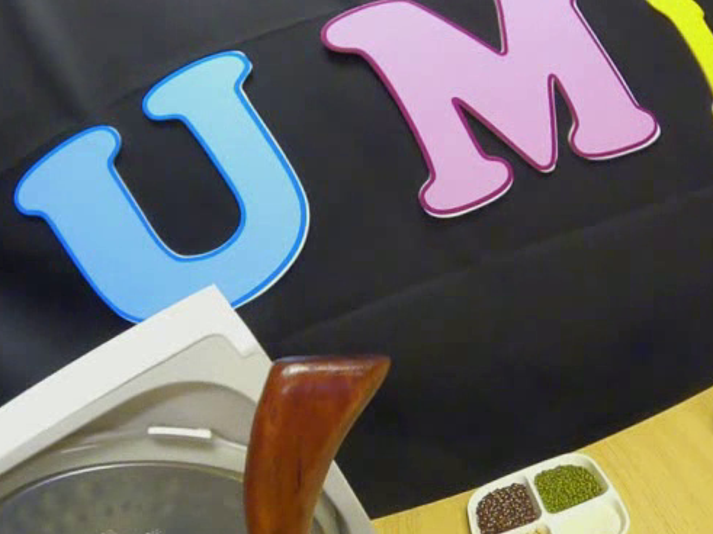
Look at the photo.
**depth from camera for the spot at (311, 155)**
503 millimetres

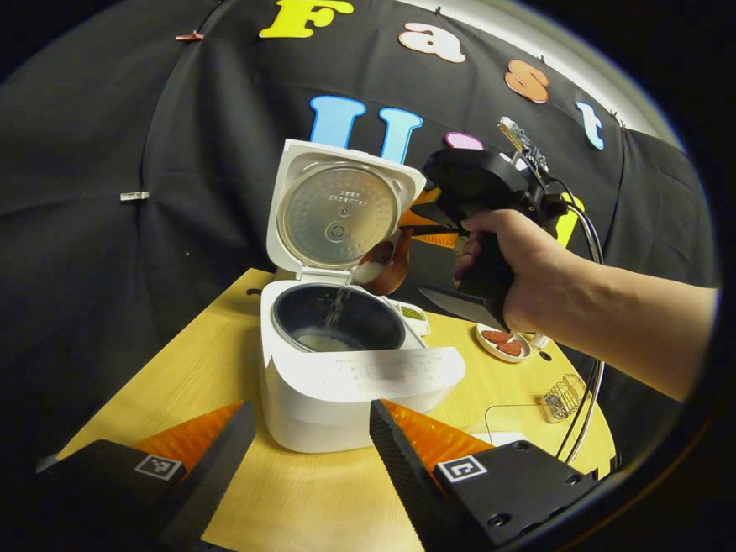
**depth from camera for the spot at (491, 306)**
169 millimetres

